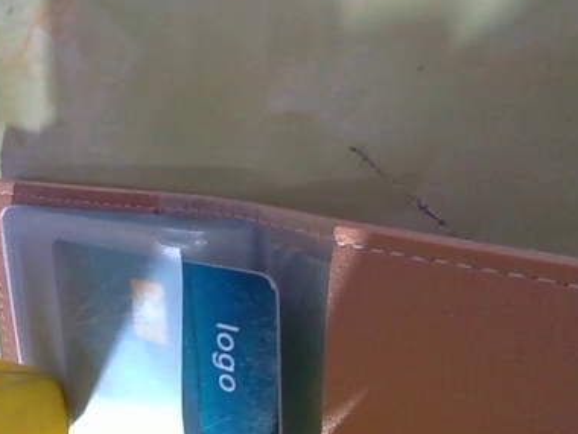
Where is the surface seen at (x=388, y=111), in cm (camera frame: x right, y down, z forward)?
(1.4, -1.5, 8.6)

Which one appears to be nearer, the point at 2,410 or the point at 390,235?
the point at 390,235

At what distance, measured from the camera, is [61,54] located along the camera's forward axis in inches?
4.82

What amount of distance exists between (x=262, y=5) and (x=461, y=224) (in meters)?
0.04

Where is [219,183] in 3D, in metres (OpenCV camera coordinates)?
(-0.012, -0.006, 0.105)

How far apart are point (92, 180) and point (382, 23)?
7.0 cm

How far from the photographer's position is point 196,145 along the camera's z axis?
0.350ft

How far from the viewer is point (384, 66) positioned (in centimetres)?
8.5

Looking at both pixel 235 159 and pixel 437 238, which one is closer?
pixel 437 238

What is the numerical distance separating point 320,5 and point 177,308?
5.3 centimetres

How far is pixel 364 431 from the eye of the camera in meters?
0.08

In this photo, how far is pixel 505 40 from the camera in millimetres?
76

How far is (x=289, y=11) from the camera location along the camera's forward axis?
0.09 metres

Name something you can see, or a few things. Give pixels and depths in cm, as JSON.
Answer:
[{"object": "blue card", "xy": [222, 344], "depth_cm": 9.2}]

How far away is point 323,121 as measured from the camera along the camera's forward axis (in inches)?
3.63

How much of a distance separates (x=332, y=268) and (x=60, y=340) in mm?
70

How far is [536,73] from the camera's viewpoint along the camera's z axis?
0.07 m

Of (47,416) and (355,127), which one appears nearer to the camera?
(355,127)
